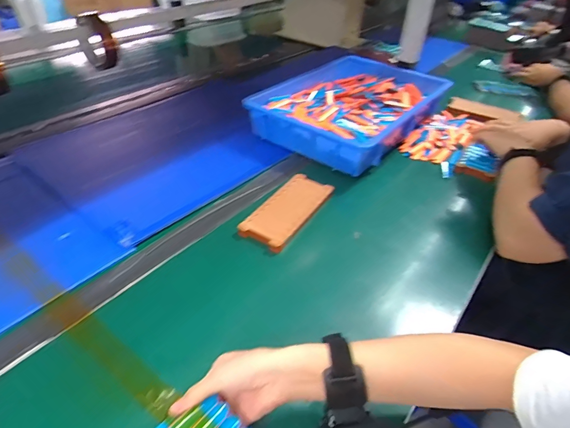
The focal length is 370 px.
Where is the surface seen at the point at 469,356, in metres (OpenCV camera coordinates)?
(0.155, 0.120, 0.314)

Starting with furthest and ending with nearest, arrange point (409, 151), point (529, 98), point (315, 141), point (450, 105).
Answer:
point (529, 98) → point (450, 105) → point (409, 151) → point (315, 141)

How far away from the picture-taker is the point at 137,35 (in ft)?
4.707

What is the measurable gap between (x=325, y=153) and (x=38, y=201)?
48.8 centimetres

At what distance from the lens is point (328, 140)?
0.670 meters

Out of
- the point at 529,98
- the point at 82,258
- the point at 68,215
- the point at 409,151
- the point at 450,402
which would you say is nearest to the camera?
the point at 450,402

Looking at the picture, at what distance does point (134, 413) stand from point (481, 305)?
61.2cm

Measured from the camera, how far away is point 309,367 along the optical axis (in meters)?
0.325

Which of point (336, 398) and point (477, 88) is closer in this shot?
point (336, 398)

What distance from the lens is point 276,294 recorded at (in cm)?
56.6

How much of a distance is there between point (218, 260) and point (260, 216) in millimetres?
92

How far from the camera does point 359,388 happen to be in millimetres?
323

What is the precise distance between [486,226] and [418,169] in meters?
0.195

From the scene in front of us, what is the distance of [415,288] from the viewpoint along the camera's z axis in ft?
1.956

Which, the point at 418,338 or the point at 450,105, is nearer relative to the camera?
the point at 418,338

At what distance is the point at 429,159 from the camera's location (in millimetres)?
782

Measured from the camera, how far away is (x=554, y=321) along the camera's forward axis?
656 mm

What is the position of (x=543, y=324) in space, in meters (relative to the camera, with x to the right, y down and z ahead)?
(0.464, 0.198, 0.669)

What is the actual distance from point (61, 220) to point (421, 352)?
534mm

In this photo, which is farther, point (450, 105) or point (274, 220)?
point (450, 105)

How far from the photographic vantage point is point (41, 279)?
463 mm

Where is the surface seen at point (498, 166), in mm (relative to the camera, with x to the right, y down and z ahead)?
(406, -90, 710)

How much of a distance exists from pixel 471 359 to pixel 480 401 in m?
0.036
